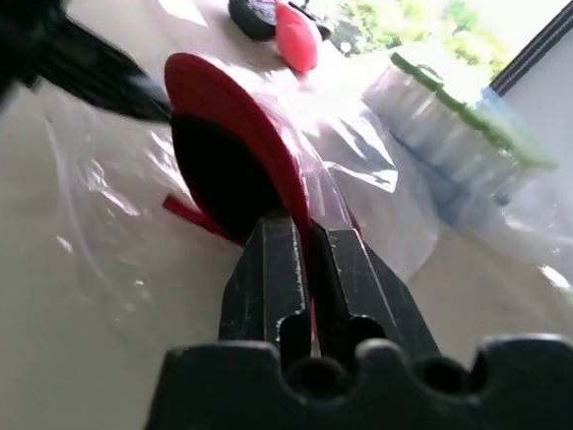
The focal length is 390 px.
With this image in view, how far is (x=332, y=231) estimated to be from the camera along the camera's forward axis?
0.281 ft

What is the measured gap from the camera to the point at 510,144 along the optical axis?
464mm

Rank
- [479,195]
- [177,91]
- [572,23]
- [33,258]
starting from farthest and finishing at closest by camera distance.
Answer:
[572,23] > [479,195] > [33,258] > [177,91]

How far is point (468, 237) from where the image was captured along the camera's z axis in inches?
19.07

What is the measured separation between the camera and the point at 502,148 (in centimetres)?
46.8

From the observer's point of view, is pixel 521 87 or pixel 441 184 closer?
pixel 441 184

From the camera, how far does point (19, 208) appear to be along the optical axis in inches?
8.16

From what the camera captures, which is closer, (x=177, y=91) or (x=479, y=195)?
(x=177, y=91)

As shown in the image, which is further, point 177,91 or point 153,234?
point 153,234

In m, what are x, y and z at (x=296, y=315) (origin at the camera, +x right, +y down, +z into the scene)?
(0.002, 0.017, 0.067)

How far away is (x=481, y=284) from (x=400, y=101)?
0.815 ft

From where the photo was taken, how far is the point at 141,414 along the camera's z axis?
179mm

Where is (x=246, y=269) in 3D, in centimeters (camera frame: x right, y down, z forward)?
(-0.8, 1.0, 7.5)

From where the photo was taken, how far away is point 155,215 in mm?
246

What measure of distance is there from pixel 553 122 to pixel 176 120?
2.500 ft

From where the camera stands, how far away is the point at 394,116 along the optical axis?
20.29 inches

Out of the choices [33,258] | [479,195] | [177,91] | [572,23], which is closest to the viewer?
[177,91]

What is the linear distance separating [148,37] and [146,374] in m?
0.37

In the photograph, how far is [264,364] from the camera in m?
0.06

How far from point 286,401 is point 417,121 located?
0.50 metres

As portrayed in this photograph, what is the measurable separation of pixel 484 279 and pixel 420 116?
21.2 centimetres

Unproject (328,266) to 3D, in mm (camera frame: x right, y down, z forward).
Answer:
(8, 10, 77)

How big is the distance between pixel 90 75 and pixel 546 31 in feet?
2.94
